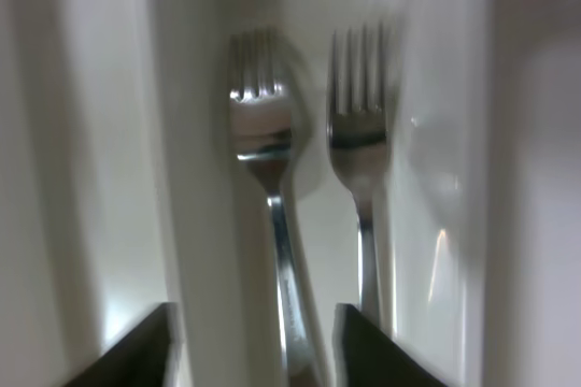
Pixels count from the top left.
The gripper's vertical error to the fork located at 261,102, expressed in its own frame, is 0.04 metres up.
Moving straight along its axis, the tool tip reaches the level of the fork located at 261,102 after 0.09 metres.
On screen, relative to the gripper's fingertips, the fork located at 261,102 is higher.
